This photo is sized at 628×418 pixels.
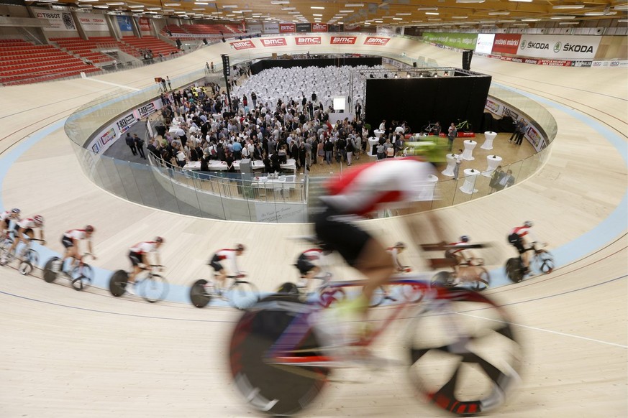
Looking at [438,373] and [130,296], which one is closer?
[438,373]

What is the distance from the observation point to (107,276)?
5.33 metres

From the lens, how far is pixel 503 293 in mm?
4477

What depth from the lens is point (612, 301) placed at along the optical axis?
3684mm

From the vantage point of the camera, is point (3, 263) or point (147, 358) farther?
point (3, 263)

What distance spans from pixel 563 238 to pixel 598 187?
2710 mm

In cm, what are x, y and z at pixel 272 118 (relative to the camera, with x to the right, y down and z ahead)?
(-185, -403, 1373)

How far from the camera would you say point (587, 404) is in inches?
84.7

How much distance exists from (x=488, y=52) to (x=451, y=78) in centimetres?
1637

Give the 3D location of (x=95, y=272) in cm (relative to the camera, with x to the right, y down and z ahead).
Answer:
(-379, 110, 537)

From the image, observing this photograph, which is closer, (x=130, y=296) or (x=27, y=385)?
(x=27, y=385)

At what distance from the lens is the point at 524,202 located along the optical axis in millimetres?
6891

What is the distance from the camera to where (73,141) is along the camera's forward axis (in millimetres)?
8953

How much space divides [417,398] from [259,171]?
880cm

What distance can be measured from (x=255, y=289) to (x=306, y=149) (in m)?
7.39

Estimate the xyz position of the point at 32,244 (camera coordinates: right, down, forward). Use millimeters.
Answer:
(-5362, 677, 5895)

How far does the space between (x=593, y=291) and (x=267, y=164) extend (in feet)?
26.6

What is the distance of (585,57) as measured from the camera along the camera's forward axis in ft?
61.1

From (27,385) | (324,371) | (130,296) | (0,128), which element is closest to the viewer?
(324,371)

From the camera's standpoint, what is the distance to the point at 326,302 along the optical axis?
215 cm

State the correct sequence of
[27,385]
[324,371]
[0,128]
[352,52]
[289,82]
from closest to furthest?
[324,371]
[27,385]
[0,128]
[289,82]
[352,52]

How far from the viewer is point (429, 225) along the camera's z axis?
6.36 ft

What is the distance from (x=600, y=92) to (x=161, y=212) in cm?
2026
